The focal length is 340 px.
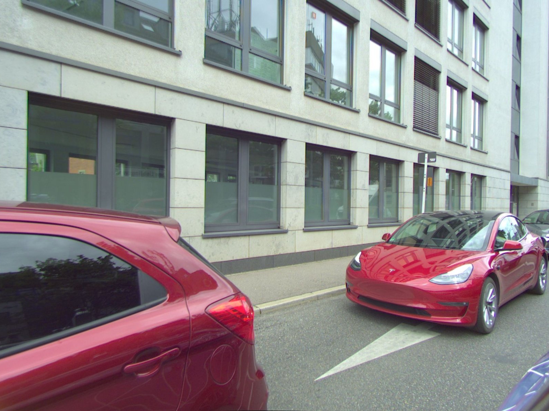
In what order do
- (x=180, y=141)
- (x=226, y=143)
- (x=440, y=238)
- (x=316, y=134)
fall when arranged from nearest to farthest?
(x=440, y=238) → (x=180, y=141) → (x=316, y=134) → (x=226, y=143)

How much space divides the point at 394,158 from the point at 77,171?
9136 millimetres

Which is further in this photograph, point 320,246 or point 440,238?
point 320,246

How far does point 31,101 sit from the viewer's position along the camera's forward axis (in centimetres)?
459

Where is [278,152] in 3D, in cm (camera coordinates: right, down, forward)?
(9, -118, 787)

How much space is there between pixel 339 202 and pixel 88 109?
632 centimetres

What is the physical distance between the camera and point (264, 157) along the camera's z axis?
39.3 feet

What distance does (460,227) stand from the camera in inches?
274

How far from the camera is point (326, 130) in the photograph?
27.8ft

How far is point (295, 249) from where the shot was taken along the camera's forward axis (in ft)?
25.6

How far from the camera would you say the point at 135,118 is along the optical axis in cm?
557

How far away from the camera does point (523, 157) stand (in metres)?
24.6

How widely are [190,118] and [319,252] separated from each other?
4.39 meters

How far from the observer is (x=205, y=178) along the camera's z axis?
6219 millimetres

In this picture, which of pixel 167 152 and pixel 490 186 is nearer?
pixel 167 152

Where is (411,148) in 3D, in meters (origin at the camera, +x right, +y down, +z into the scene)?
(4.59, -1.84, 11.49)

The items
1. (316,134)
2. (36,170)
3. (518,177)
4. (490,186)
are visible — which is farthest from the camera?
(518,177)

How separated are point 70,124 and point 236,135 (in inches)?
148

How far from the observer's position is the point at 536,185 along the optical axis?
79.0 feet

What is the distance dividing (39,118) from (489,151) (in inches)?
707

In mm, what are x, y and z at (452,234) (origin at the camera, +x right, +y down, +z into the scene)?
(3121, 482, 6057)

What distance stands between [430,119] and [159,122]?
406 inches

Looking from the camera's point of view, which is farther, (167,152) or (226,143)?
(226,143)
